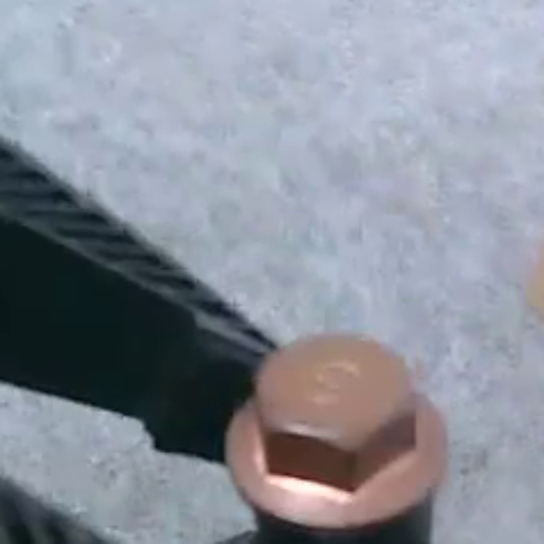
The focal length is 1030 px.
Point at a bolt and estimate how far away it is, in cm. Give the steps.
Pixel: (337, 396)
Edges: (257, 414), (414, 414)
Span in pixels = 414 − 257 = 157 px
Real span ≈ 1.5 cm
Distance = focal length × real span ÷ span in pixels = 1030 × 1.5 ÷ 157 = 9.8 cm
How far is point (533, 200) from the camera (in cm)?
43.5
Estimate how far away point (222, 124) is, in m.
0.42
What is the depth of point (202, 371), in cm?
11.0
